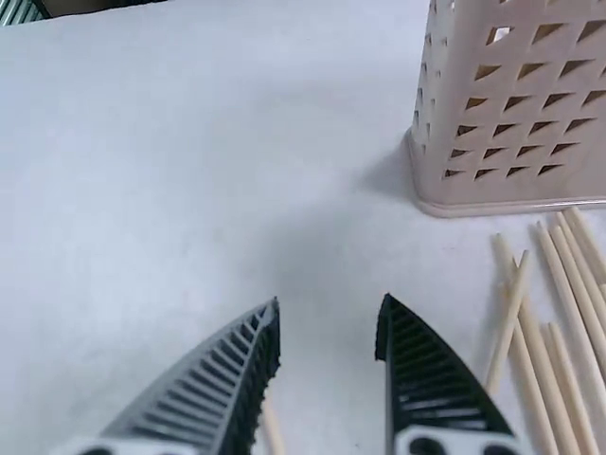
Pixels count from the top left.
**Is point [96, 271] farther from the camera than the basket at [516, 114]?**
Yep.

